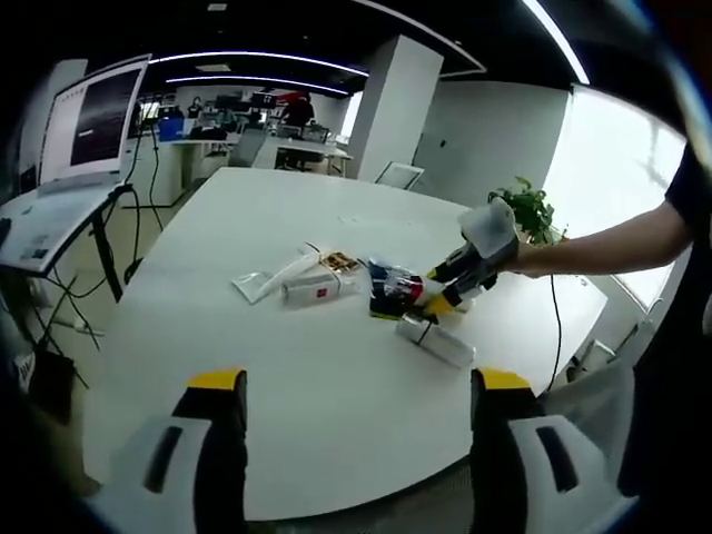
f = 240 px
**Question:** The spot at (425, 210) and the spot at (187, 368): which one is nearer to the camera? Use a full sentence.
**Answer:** Depth-wise, of the spot at (425, 210) and the spot at (187, 368), the nearer is the spot at (187, 368).

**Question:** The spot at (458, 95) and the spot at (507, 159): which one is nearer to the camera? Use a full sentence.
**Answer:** Depth-wise, of the spot at (458, 95) and the spot at (507, 159), the nearer is the spot at (507, 159).

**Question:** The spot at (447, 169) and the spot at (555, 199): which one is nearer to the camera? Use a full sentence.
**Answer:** Depth-wise, of the spot at (447, 169) and the spot at (555, 199), the nearer is the spot at (555, 199).

